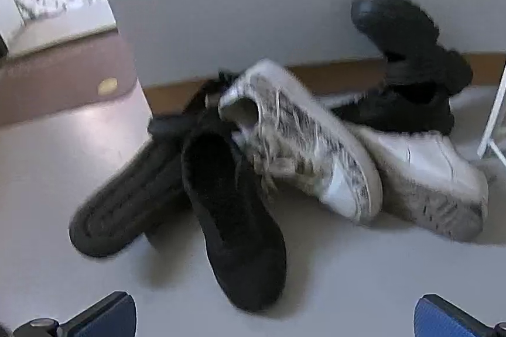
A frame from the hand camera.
### Work out how far the patterned white sneaker near (300,150) is from the camera's viewpoint. Give it in centimeters. Format: JSON
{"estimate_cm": 62.8}

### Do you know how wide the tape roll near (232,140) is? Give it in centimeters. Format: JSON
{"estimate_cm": null}

### Is the breadth of the black knit sneaker near (233,219) smaller than 20cm? Format: JSON
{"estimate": true}

